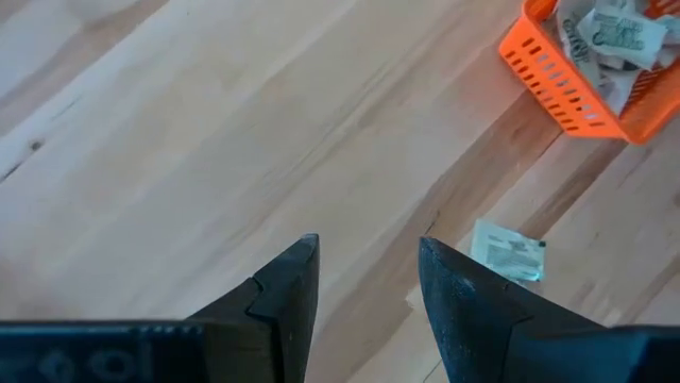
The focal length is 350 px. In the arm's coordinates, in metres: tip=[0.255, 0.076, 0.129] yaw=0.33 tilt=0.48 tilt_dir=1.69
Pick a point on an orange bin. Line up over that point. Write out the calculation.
Orange bin: pixel (560, 88)
Spot straight below the gripper: (336, 244)
Offset right in the image: about 0.145 m
Offset up in the image: about 0.102 m
Image right, in the arm's axes = (cos(yaw), sin(yaw)) = (cos(0.33), sin(0.33)) = (0.946, 0.324)
Image up, in the arm's axes = (-sin(yaw), cos(yaw)) = (-0.324, 0.946)
Move = offset right * image right + offset up * image up = 0.145 * (0.946, 0.324) + 0.102 * (-0.324, 0.946) = (0.104, 0.143) m
Target = tip + move = (0.255, 0.076) + (0.104, 0.143) = (0.359, 0.219) m
Length of the move = sqrt(0.104^2 + 0.143^2) = 0.177 m
Lined up before moving (within 0.02 m)? 0.177 >= 0.02, so no
